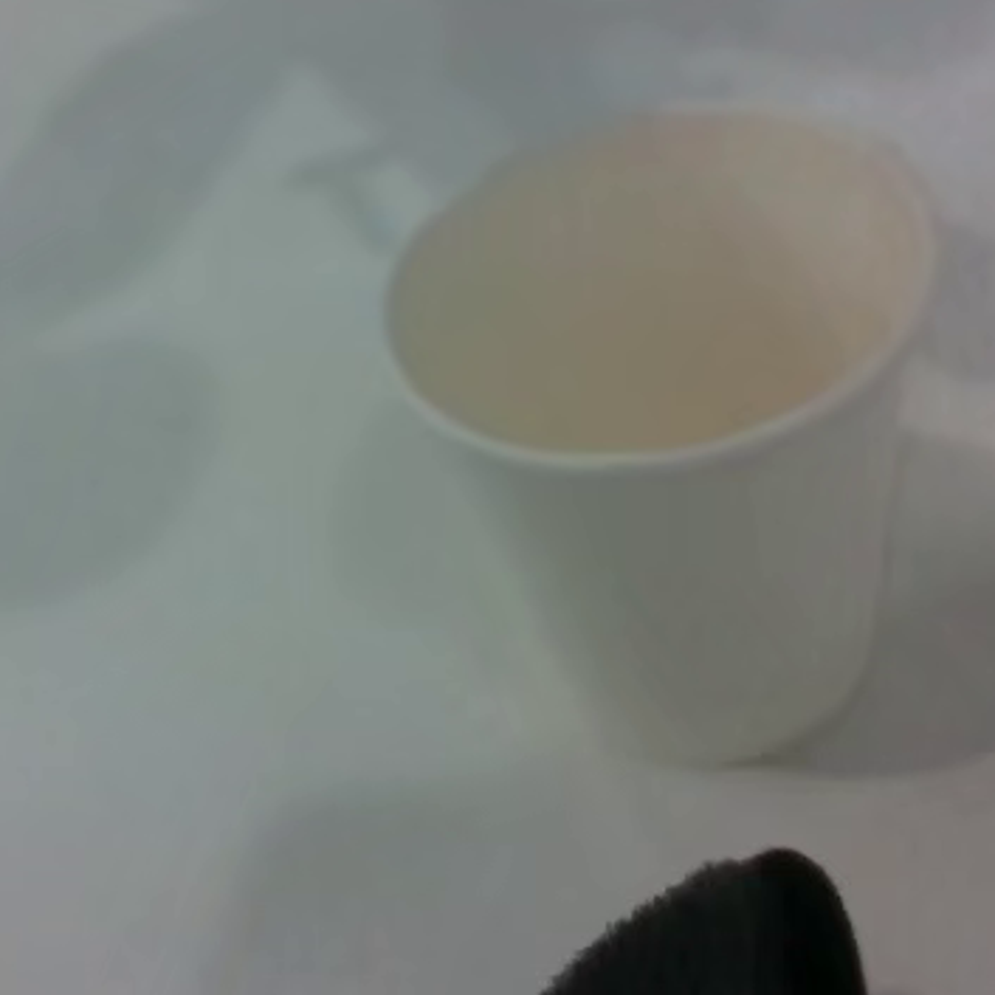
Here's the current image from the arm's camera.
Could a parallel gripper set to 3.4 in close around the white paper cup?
yes
